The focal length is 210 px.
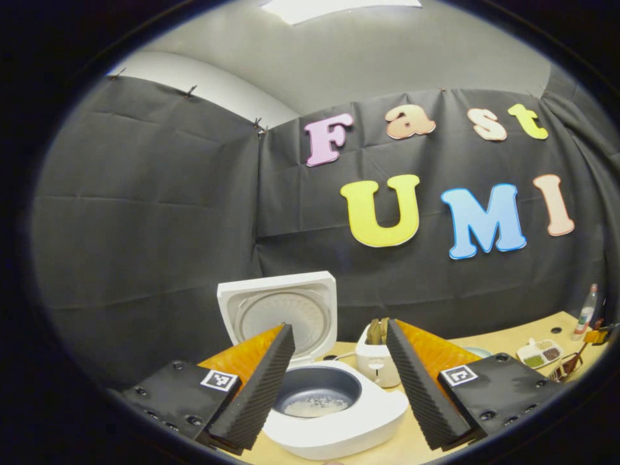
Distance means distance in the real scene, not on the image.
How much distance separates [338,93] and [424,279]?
110.76 inches

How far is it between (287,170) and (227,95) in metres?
1.753

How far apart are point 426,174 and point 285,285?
2.468 ft

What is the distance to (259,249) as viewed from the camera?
3.675ft

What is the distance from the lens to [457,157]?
654mm

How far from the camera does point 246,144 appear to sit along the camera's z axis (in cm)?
116.3

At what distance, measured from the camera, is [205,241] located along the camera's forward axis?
868 millimetres

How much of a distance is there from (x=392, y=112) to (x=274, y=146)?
75.9 cm

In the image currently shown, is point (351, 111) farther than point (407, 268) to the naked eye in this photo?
Yes

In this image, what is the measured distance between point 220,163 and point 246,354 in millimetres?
1128

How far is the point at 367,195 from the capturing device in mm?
855

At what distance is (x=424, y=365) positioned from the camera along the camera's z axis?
0.228 ft

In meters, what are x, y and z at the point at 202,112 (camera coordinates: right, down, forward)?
(-0.661, -0.794, 0.893)

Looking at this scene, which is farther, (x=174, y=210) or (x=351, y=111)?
(x=351, y=111)

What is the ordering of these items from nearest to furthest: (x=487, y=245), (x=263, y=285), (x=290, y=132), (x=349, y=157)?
(x=263, y=285), (x=487, y=245), (x=349, y=157), (x=290, y=132)

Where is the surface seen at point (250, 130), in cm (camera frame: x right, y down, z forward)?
(-42.4, -78.9, 121.0)

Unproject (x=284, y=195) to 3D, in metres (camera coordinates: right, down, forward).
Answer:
(-0.141, -0.228, 1.096)

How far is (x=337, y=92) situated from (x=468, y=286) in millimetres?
2887

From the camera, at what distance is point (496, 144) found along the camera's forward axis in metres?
0.535

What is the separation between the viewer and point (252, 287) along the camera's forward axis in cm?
37.8

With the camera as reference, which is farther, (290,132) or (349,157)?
(290,132)

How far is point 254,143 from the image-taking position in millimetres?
1221

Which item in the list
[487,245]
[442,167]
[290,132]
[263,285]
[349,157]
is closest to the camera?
[263,285]
